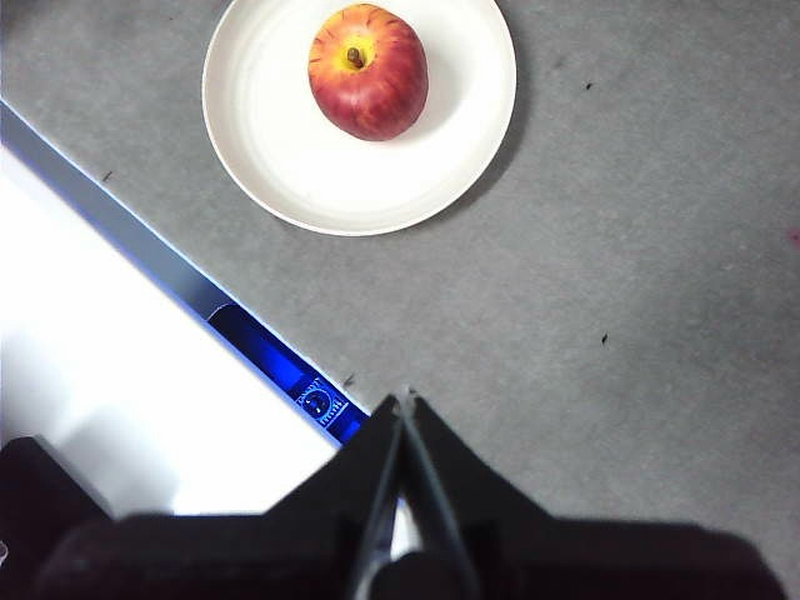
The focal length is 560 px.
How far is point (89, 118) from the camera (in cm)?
39.4
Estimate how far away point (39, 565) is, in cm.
31.9
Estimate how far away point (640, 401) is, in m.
0.344
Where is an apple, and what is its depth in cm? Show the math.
Location: (368, 65)
Opposite edges: (313, 44), (426, 101)
Size in pixels = sqrt((426 - 313)**2 + (101 - 44)**2) = 127 px
True size ~ 7.2 cm
Depth = focal length * true size / size in pixels = 560 * 7.2 / 127 = 31.7 cm
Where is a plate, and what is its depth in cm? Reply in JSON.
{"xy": [329, 181], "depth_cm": 37.3}
